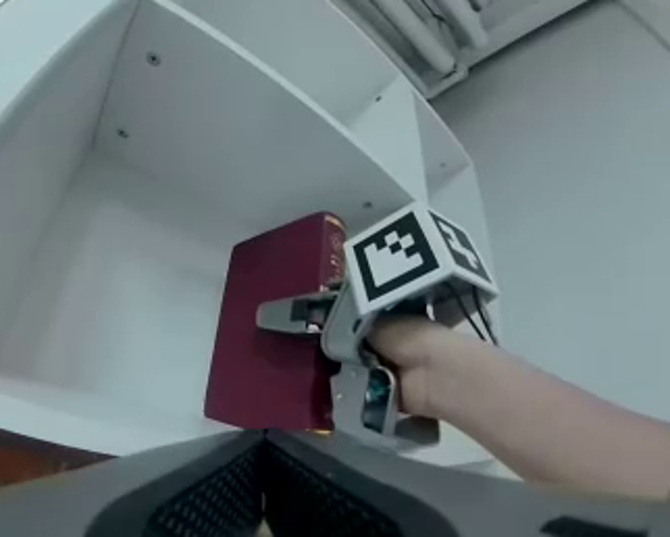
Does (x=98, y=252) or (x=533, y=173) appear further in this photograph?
(x=533, y=173)

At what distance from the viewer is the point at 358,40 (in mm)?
508

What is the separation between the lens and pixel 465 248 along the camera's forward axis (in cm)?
23.4

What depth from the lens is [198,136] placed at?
333mm

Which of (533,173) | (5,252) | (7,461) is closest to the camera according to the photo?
(5,252)

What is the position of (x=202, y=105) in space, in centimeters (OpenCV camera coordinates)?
(-13.4, -17.8, 29.4)

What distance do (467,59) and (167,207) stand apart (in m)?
1.389

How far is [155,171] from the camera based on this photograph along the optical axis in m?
0.382

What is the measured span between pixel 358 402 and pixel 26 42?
12.32 inches

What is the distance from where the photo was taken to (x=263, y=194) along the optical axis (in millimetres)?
429

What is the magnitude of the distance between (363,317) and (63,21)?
271 millimetres

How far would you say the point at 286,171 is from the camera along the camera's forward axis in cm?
38.8

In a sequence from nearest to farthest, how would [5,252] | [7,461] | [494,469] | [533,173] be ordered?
[5,252], [7,461], [494,469], [533,173]

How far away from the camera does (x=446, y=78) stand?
115.8 centimetres

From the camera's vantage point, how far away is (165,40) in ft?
0.737

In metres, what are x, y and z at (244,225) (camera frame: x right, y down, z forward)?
(-0.144, -0.070, 0.489)

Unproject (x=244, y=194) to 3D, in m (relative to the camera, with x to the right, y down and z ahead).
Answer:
(-0.127, -0.107, 0.430)

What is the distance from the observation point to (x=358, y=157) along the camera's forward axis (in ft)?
1.193

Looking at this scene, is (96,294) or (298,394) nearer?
(298,394)

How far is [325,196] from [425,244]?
0.802ft

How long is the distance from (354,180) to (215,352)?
288 millimetres

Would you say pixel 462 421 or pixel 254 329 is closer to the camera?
pixel 462 421
